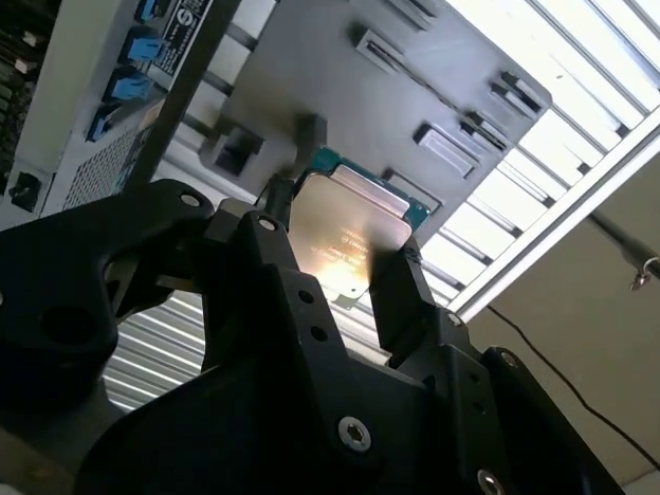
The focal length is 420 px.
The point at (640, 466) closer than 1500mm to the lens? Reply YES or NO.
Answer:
NO
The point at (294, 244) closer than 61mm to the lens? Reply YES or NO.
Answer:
NO
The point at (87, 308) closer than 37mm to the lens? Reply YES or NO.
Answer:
NO
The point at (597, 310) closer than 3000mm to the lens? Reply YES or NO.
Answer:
YES
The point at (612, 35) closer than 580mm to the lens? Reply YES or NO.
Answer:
YES
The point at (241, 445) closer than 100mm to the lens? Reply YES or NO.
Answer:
YES
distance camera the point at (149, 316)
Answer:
450mm
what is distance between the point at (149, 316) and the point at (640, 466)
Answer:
2604mm
